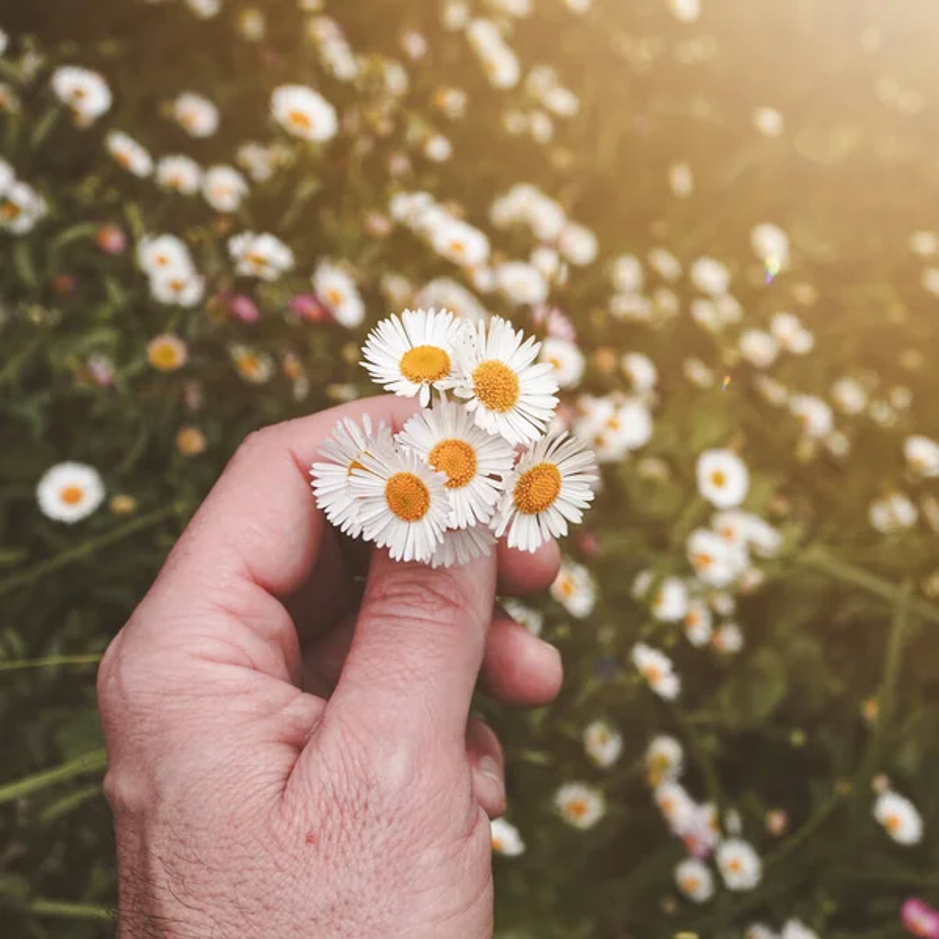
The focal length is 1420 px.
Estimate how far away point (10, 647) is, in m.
0.337
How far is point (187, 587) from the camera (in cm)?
25.2
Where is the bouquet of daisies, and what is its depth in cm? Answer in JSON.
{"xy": [456, 445], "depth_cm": 25.1}
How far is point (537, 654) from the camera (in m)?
0.296
